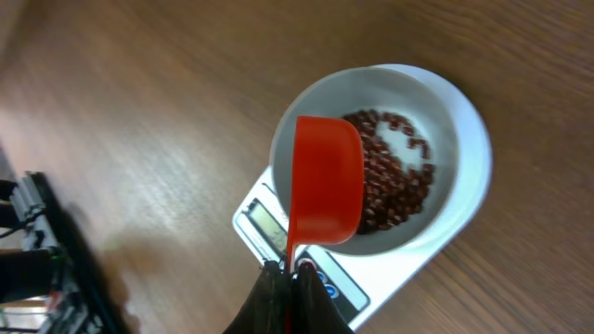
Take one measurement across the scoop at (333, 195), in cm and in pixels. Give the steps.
Physical size ≈ 2.4 cm
Edge pixels: (291, 193), (362, 198)
Size in the image = √((362 - 291)² + (198 - 193)²) = 71 px
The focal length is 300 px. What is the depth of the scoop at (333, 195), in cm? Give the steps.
Distance = focal length · physical size / size in the image = 300 · 2.4 / 71 = 10.1 cm
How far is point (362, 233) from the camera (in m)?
0.218
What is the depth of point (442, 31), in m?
0.258
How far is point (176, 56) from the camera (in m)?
0.407
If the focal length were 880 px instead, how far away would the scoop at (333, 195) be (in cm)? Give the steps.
Distance = focal length · physical size / size in the image = 880 · 2.4 / 71 = 29.7 cm
